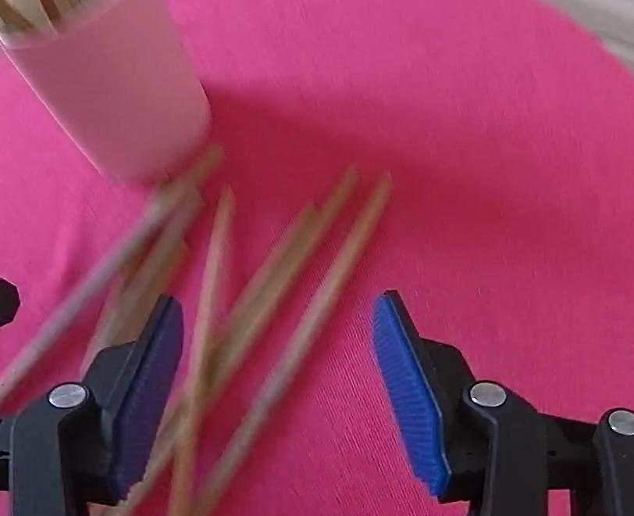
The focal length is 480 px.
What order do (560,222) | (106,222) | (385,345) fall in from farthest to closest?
(106,222) → (560,222) → (385,345)

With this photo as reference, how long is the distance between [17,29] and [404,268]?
213mm

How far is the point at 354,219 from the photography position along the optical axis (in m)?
0.228

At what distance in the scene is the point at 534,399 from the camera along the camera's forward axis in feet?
0.603

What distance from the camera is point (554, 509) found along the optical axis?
0.163m

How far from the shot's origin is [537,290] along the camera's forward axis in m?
0.203

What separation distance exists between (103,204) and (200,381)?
0.117 meters

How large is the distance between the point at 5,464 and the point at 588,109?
0.299 meters

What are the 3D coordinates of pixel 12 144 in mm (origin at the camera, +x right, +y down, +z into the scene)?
(-208, -72, 276)

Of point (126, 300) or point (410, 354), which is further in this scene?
point (126, 300)

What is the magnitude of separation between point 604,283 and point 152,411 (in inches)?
7.94

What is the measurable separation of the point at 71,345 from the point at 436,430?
0.192 meters

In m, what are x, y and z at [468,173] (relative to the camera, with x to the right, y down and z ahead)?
(0.076, -0.041, 0.232)

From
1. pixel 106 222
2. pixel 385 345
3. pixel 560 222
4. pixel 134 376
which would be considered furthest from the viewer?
pixel 106 222

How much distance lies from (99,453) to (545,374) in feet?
0.586

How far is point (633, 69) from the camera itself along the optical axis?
49.9cm

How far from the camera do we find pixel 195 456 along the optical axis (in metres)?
0.187

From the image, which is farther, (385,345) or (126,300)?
(126,300)

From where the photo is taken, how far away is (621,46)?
480 millimetres

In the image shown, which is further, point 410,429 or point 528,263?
point 528,263

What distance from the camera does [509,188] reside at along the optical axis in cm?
22.6

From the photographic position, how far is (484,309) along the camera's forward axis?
203 mm

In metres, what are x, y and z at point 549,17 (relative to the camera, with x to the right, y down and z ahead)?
(0.165, -0.157, 0.274)
